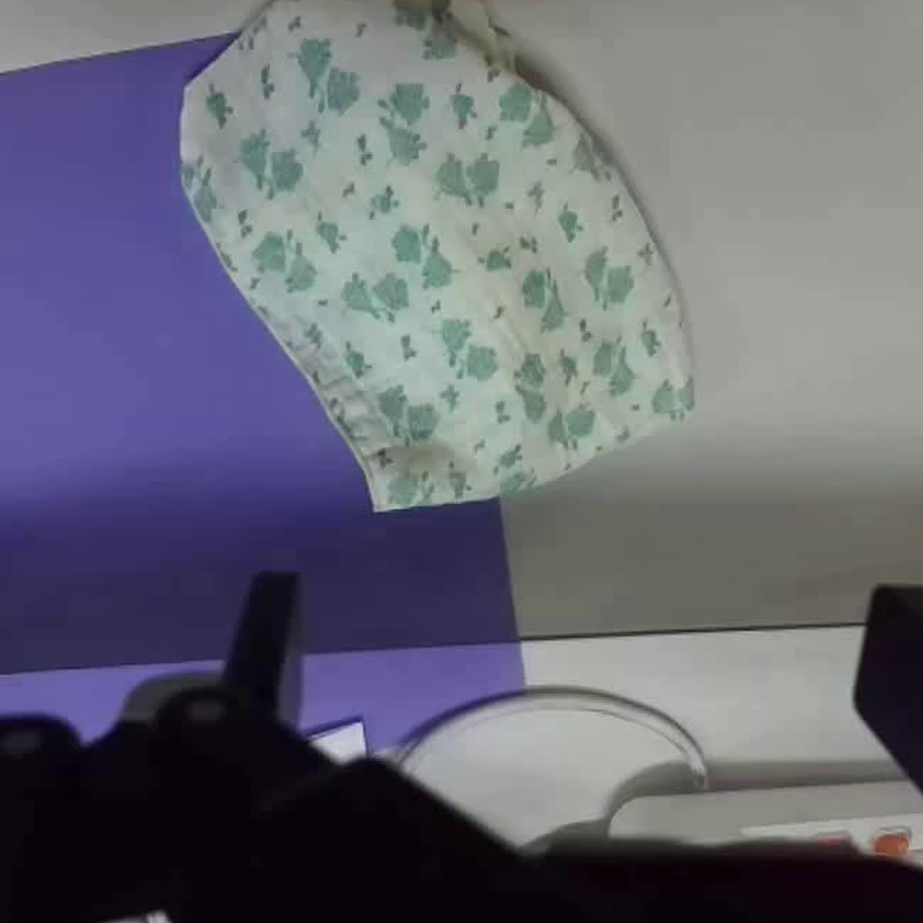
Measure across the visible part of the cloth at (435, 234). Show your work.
Real size ≈ 14.4 cm
Edges: (275, 336), (591, 137)
Apparent size = √((591 − 275)² + (336 − 137)²) = 373 px
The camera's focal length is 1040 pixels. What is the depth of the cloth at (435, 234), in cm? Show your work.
Depth = focal length × real size / apparent size = 1040 × 14.4 / 373 = 40.2 cm
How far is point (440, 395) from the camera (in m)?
0.418
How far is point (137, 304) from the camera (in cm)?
40.4
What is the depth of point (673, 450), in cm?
49.5
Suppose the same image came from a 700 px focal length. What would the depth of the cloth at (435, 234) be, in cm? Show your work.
Depth = focal length × real size / apparent size = 700 × 14.4 / 373 = 27.0 cm
